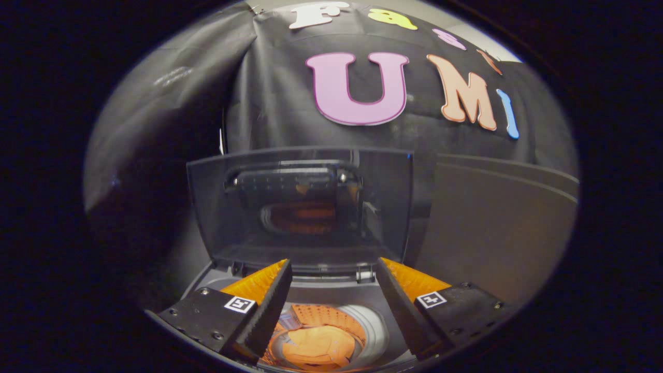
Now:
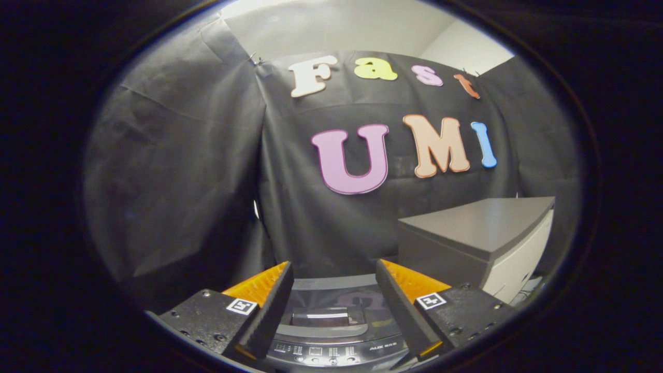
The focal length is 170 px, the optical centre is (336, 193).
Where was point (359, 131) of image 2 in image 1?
[371, 56]
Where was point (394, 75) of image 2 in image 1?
[414, 27]
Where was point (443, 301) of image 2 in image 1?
on the gripper
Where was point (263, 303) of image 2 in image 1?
on the gripper
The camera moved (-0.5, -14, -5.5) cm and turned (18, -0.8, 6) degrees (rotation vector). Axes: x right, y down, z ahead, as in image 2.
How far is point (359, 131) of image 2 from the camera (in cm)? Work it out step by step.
In image 1: (371, 56)
Lens distortion: too large to triangulate
Depth ≈ 52.4 cm
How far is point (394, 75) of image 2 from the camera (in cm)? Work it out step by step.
In image 1: (414, 27)
Lens distortion: too large to triangulate
Depth ≈ 54.9 cm
